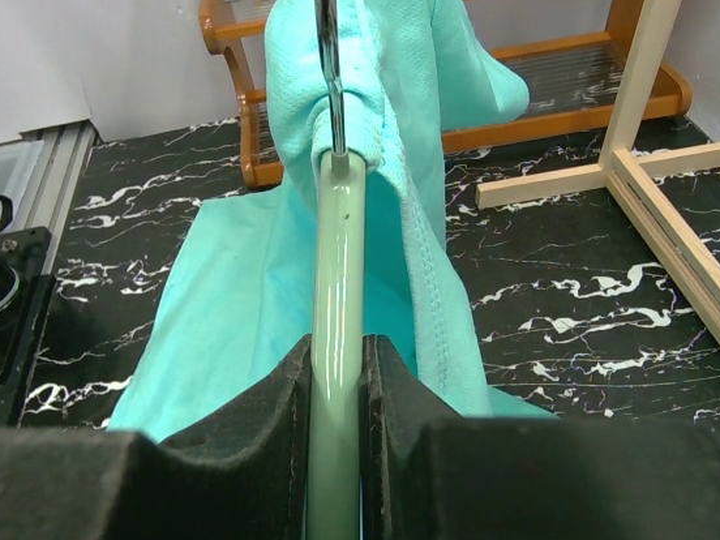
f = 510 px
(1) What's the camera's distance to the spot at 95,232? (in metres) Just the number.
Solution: 0.560
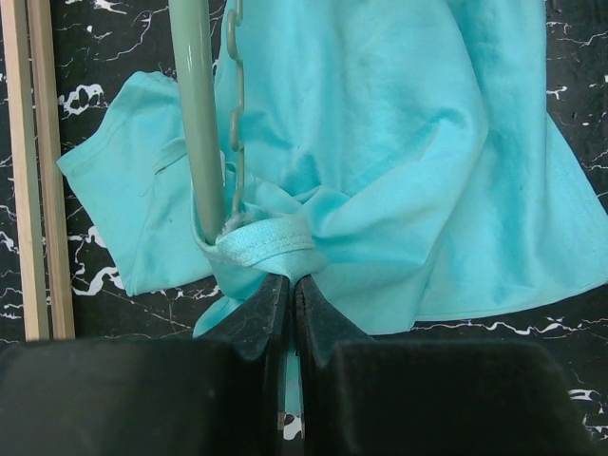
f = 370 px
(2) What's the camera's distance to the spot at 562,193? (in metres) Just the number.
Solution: 0.263
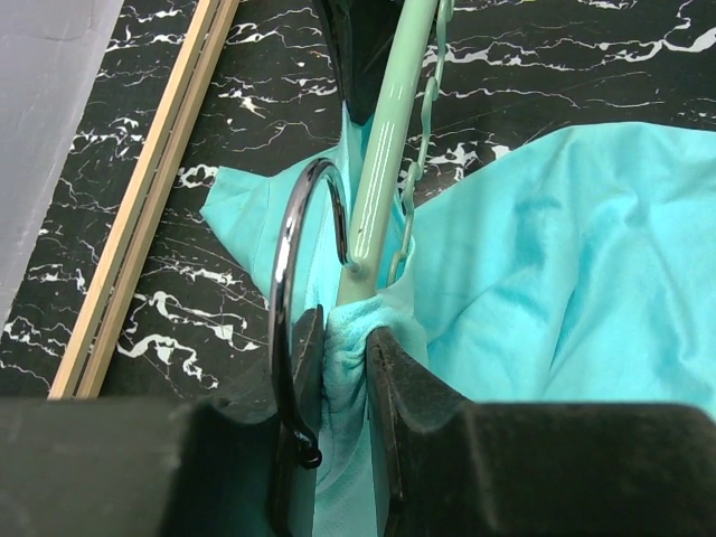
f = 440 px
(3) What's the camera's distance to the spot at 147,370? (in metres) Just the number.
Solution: 0.394
